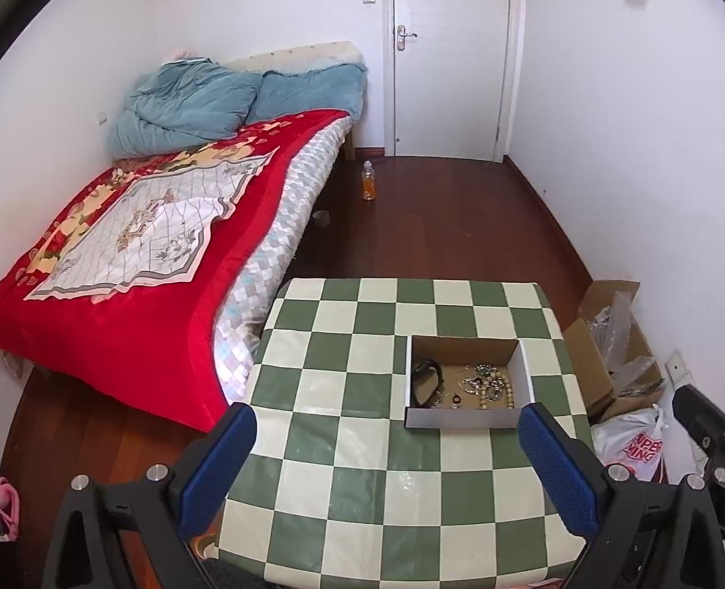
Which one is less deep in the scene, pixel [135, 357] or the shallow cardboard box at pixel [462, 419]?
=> shallow cardboard box at pixel [462, 419]
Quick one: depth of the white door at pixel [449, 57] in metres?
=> 1.725
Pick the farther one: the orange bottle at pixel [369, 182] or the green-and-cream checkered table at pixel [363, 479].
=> orange bottle
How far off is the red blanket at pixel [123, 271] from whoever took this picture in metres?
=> 0.716
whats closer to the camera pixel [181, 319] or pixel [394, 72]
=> pixel [181, 319]
